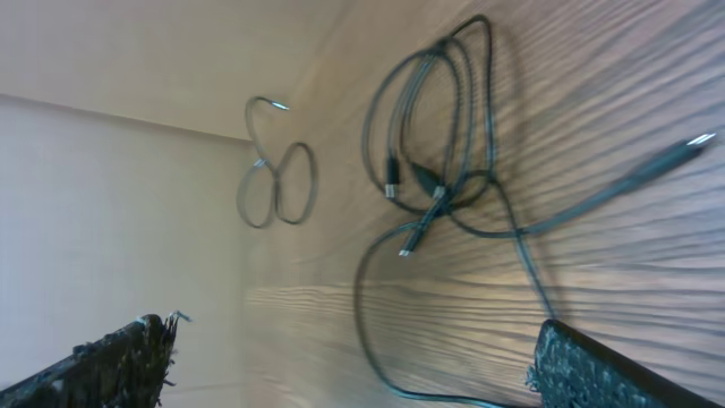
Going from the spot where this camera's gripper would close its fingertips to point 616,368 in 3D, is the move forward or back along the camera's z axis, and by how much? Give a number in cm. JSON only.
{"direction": "back", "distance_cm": 2.8}

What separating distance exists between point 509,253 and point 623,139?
0.09 m

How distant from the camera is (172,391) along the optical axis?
81.9cm

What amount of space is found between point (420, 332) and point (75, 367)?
0.28 m

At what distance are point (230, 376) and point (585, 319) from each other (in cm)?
88.6

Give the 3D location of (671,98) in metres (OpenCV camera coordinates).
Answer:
(0.146, -0.049, 0.171)

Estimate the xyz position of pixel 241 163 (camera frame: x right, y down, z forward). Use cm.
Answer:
(-32.8, -10.7, 102.6)

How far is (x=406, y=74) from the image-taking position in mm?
368

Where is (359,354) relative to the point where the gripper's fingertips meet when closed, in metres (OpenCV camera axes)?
(0.001, 0.133, 0.309)

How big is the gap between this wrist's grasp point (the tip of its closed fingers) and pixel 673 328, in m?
0.16

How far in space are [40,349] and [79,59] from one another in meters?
0.58

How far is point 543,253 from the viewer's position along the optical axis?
0.728 ft

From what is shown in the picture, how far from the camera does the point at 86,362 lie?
67 mm

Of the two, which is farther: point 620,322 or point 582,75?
point 582,75

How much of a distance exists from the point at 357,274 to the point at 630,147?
0.30m

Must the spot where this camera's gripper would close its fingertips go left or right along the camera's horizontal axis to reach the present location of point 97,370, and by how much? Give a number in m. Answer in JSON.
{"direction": "left", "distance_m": 0.048}

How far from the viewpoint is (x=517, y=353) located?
0.23 meters

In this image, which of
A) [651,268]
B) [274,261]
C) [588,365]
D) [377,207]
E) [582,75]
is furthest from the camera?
[274,261]

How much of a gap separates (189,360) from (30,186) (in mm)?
519

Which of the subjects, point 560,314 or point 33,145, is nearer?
point 560,314

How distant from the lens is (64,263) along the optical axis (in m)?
0.79

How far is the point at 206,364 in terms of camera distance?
86.5cm

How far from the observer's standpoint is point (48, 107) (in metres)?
0.84

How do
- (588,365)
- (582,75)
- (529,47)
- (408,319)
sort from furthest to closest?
1. (408,319)
2. (529,47)
3. (582,75)
4. (588,365)

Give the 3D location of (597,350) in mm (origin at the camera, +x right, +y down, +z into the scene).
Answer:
(48, 30, 74)

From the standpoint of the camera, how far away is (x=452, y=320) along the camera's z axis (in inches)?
11.17

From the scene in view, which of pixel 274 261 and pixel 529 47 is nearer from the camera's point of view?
pixel 529 47
